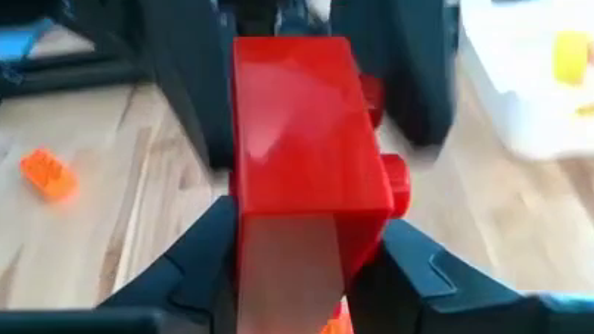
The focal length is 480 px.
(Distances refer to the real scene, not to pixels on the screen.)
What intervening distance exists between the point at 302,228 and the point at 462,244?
365 mm

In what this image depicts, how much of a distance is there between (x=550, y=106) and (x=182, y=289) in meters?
0.423

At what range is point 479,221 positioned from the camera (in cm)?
42.5

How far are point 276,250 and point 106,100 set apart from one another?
56.0 centimetres

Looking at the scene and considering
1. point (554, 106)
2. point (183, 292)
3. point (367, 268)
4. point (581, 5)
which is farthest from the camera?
point (581, 5)

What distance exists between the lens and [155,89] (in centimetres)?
58.3

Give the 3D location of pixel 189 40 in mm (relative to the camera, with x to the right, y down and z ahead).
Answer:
(-19, -22, 80)

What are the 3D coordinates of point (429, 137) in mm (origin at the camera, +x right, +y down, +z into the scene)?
(24, -6, 93)

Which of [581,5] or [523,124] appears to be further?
[581,5]

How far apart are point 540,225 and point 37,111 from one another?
565 millimetres

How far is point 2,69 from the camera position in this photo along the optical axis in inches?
22.47

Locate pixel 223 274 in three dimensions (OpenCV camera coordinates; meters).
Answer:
(-0.011, 0.016, 0.073)

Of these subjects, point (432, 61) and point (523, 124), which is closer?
point (432, 61)

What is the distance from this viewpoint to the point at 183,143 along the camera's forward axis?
1.689ft

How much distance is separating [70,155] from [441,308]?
20.93 inches

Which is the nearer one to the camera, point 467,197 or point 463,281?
point 463,281

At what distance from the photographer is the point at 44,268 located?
419 millimetres

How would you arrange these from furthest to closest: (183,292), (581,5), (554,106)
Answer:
(581,5) → (554,106) → (183,292)

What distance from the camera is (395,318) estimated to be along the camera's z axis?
0.072 m

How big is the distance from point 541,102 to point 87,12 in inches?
15.73

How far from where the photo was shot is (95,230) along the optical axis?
1.459ft

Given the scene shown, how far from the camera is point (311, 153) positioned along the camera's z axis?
76 mm

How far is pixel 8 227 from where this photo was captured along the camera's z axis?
0.453 m
